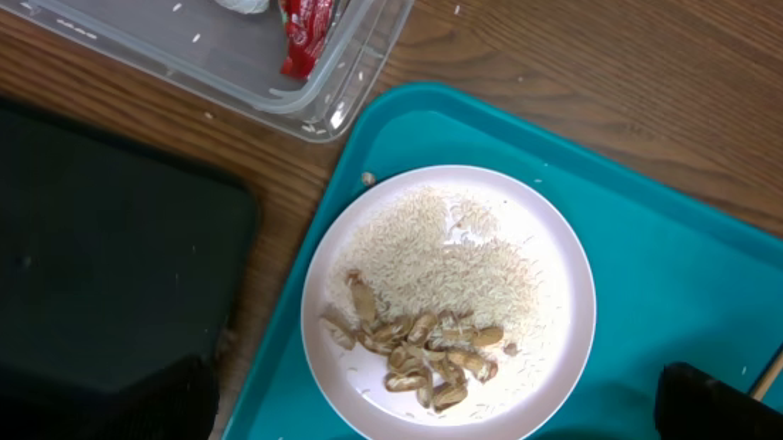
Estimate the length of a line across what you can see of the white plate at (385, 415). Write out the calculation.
True size ≈ 18.6 cm
Opposite edges: (302, 313), (595, 313)
Size in the image = 595 - 302 = 293 px
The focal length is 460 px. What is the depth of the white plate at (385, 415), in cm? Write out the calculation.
Depth = focal length × true size / size in the image = 460 × 18.6 / 293 = 29.2 cm
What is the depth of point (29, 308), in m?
0.277
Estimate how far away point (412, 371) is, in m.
0.293
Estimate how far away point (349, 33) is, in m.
0.197
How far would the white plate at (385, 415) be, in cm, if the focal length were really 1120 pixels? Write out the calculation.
Depth = focal length × true size / size in the image = 1120 × 18.6 / 293 = 71.1 cm
